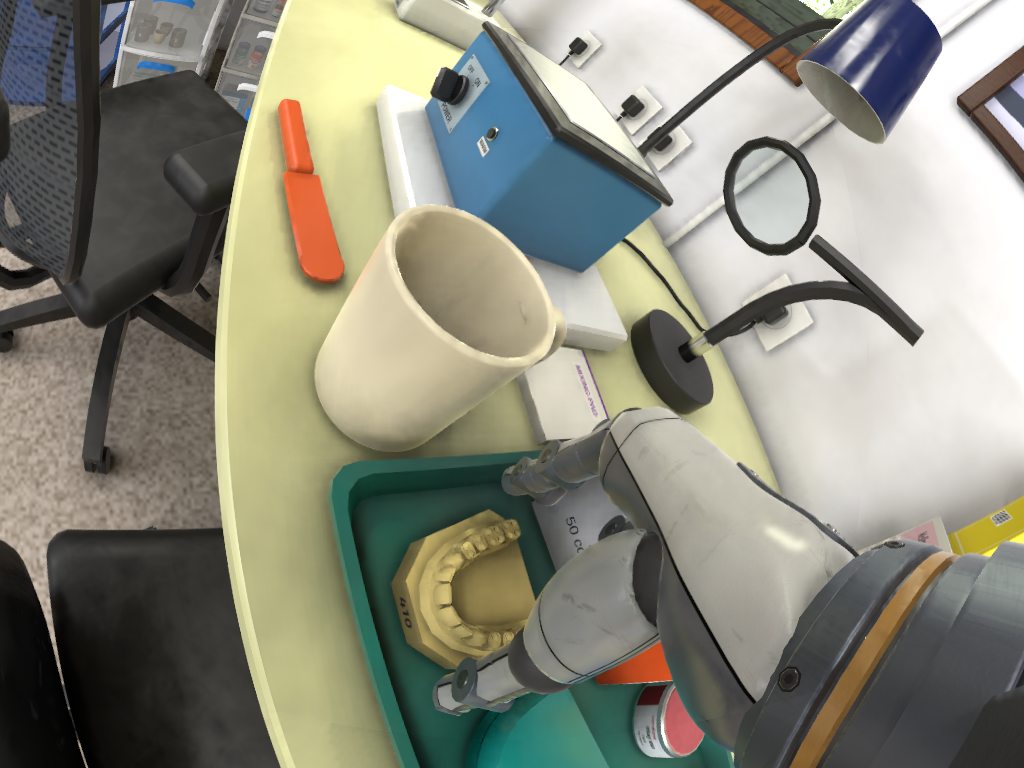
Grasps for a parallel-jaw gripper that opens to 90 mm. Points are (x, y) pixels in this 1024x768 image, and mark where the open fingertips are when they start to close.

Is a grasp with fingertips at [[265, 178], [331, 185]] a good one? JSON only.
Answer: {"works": true}

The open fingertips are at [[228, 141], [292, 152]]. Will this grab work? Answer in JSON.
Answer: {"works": false, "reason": "finger_hits_object"}

